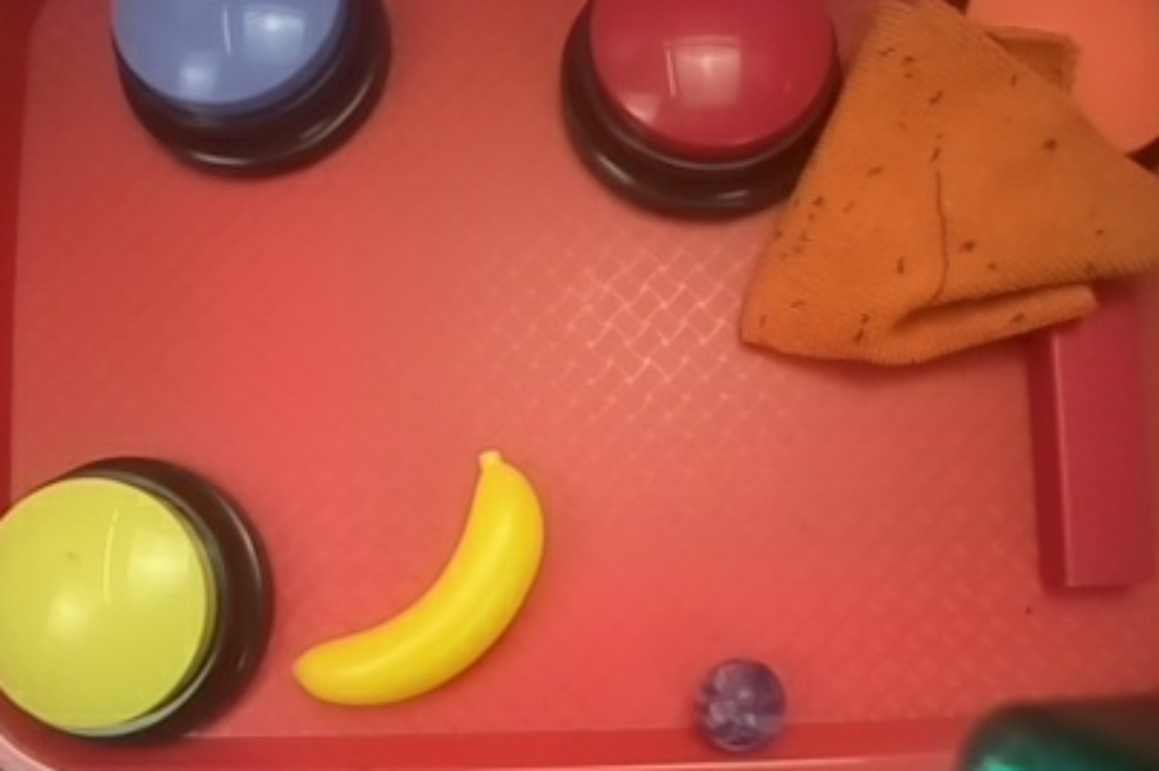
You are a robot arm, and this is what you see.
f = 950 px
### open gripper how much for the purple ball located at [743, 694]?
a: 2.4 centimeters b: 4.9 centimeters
a

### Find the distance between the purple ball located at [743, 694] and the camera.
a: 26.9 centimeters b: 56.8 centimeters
a

